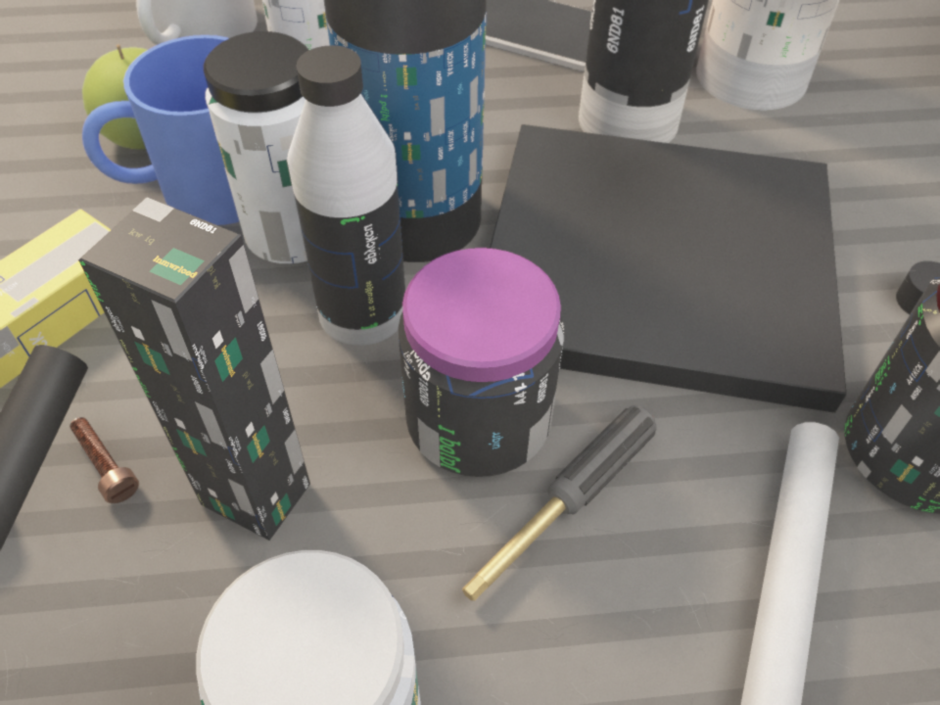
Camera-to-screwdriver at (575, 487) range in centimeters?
44.8cm
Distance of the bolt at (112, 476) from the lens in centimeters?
45.1cm
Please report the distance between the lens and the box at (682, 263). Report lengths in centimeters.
54.5cm
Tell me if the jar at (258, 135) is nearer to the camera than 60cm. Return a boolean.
true
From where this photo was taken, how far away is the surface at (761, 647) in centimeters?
39.7cm
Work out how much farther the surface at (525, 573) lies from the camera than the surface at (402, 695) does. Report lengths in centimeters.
11.7cm
